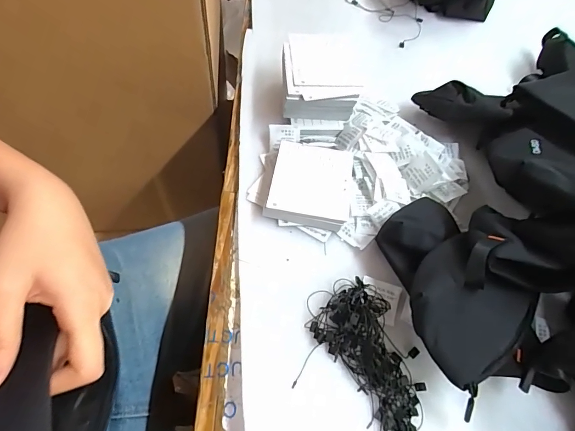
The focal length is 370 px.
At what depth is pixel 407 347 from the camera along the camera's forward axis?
35.6cm

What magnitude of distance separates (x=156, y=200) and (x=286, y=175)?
36.4 cm

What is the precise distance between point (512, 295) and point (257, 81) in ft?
1.428

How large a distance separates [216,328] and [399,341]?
7.08 inches

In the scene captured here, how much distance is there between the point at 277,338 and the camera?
35.0 centimetres

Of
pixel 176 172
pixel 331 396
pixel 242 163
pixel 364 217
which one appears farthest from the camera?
pixel 176 172

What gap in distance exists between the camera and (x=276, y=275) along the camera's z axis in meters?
0.385

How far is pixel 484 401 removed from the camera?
0.339 m

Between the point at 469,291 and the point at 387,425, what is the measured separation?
0.452 feet

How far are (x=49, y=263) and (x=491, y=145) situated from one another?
1.482 feet

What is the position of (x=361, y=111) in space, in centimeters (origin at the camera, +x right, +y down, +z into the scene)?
(10.4, -14.6, 51.0)

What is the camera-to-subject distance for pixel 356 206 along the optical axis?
0.436 m

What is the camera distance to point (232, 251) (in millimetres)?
402

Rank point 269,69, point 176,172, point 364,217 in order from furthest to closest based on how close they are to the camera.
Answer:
point 176,172, point 269,69, point 364,217

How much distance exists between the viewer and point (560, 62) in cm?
58.4

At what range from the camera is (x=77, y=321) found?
0.225 metres

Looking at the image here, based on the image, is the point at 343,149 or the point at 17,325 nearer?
the point at 17,325

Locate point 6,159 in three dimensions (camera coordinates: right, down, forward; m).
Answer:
(-0.198, -0.039, 0.258)

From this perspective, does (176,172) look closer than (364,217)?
No

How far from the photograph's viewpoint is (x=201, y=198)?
69.3 centimetres

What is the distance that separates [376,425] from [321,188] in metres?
0.243

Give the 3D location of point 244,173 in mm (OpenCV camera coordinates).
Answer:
(-53, -53, 458)

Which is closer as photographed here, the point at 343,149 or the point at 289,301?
the point at 289,301
